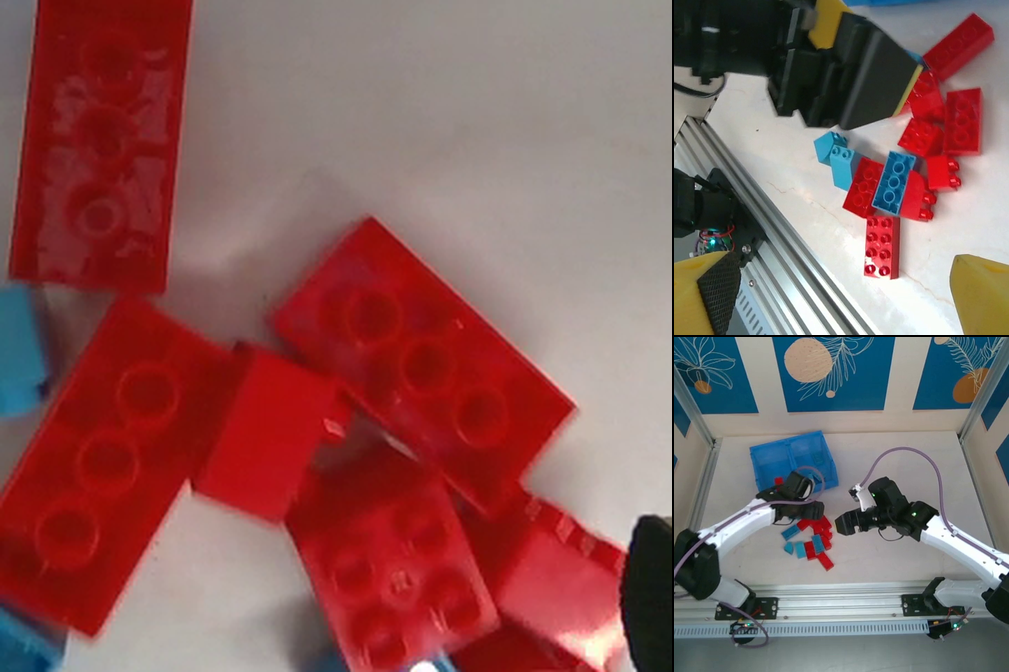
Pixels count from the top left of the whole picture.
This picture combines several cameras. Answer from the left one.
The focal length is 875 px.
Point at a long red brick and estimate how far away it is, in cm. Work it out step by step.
Position in the image: (101, 130)
Endpoints: (25, 127), (180, 143)
Size in pixels = sqrt((180 - 25)**2 + (143 - 127)**2) = 156 px
Real size ~ 3.2 cm
Depth = focal length * real size / size in pixels = 875 * 3.2 / 156 = 17.9 cm
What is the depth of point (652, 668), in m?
0.09
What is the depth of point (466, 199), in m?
0.21
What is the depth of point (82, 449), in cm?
17.6
